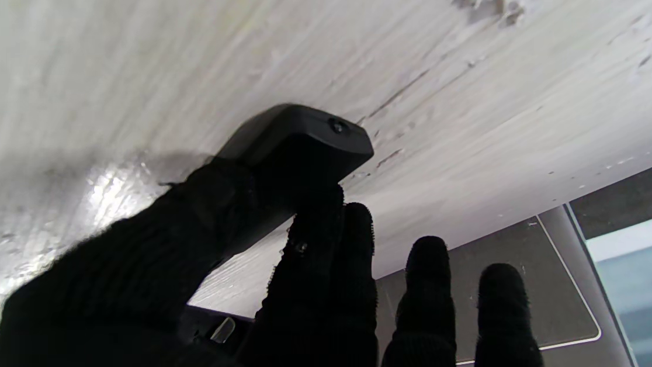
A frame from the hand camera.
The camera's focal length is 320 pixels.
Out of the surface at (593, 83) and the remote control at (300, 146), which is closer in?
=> remote control at (300, 146)
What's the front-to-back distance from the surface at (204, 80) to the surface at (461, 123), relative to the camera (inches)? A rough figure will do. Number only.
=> 2
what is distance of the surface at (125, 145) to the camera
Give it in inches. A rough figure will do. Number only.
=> 3
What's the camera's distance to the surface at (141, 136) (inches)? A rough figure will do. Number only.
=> 3
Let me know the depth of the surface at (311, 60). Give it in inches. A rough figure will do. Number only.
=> 3
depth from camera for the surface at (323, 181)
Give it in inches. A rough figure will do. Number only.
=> 4
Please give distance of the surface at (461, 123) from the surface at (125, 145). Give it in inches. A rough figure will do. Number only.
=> 5
